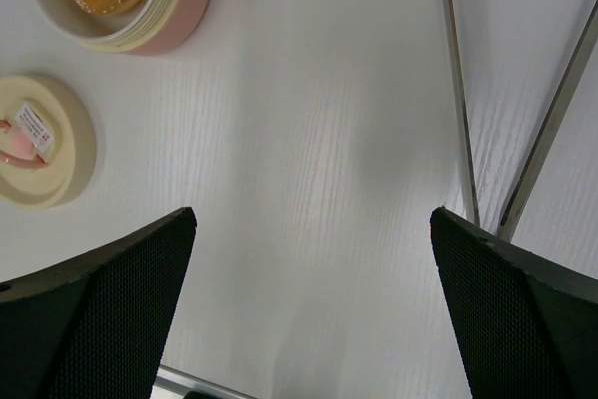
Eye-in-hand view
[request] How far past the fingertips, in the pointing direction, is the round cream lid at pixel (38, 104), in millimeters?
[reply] 163 mm
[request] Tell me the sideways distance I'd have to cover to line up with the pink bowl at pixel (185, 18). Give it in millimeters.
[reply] 88 mm left
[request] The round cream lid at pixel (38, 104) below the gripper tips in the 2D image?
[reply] no
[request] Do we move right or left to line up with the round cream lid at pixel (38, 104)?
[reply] left
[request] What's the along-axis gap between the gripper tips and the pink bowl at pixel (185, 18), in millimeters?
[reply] 167 mm
